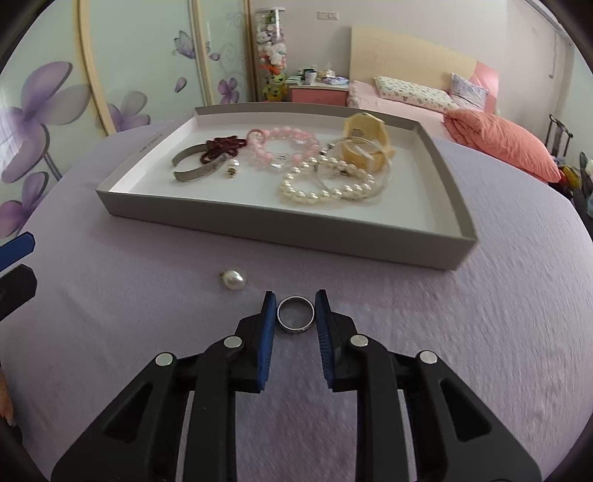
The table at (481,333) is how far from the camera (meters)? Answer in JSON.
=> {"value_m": 0.105}
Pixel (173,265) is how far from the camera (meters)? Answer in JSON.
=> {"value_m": 0.147}
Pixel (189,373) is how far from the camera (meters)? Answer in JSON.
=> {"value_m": 0.065}
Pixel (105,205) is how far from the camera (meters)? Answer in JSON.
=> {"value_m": 0.172}
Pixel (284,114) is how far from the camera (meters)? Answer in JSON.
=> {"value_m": 0.274}
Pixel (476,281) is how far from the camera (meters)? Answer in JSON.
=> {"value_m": 0.131}
